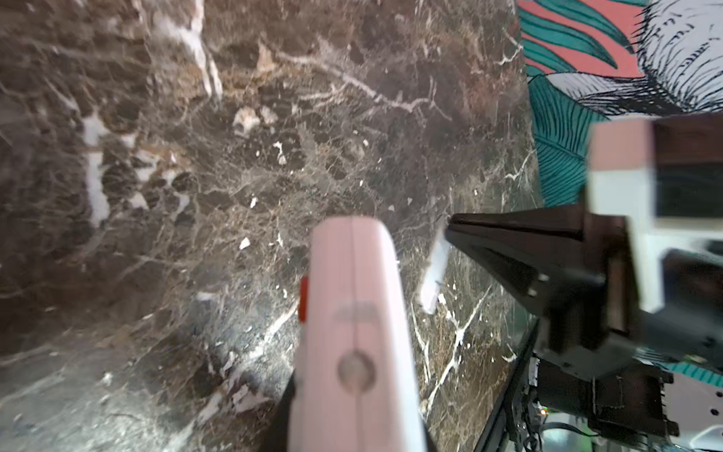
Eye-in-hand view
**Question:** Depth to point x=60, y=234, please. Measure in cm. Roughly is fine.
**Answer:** The camera is 12 cm from point x=60, y=234.

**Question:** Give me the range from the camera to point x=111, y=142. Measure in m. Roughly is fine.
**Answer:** It's 0.13 m away.

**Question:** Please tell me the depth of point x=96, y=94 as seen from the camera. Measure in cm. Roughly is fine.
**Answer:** About 12 cm from the camera.

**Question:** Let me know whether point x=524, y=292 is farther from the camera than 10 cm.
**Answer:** yes

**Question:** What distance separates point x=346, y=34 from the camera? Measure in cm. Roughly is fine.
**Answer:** 23 cm.

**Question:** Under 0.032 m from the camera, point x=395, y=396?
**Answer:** no

